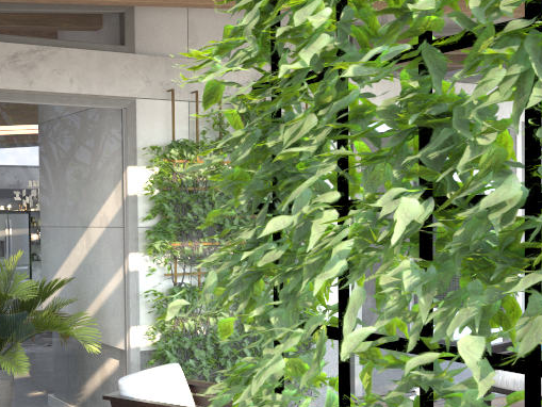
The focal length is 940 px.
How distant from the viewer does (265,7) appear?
1.65 metres

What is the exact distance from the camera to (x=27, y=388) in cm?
670

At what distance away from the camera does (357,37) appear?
4.93 ft

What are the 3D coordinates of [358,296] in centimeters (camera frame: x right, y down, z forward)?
(12, 13, 129)

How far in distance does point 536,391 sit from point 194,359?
616cm

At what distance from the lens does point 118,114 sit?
7103 millimetres

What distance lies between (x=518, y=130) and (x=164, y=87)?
6241 millimetres

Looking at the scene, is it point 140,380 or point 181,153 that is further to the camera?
point 181,153

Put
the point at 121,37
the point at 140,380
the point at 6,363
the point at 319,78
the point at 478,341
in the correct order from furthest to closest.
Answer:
the point at 121,37
the point at 6,363
the point at 140,380
the point at 319,78
the point at 478,341

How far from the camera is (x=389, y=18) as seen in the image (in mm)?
8415

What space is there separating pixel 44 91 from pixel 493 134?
5.93 meters

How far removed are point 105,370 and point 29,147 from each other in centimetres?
172

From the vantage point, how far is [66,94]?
6.86 meters

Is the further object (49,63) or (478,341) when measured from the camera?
(49,63)

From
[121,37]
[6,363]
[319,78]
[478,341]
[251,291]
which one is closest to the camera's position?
[478,341]

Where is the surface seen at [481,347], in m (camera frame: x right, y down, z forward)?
(0.23, 0.16, 1.02)

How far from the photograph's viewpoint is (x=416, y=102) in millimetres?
1287

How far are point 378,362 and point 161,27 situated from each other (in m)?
6.21

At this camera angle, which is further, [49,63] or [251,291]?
[49,63]

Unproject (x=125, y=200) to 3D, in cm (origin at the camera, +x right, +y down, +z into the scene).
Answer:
(-109, -2, 711)

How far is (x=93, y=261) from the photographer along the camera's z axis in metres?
6.97

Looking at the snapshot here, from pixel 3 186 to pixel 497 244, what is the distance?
19.2 feet

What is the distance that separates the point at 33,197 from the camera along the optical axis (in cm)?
676
